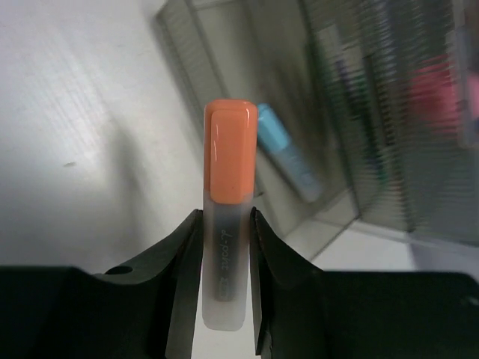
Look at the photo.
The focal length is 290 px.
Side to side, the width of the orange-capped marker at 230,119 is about 2 cm.
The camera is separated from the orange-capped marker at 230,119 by 12 cm.
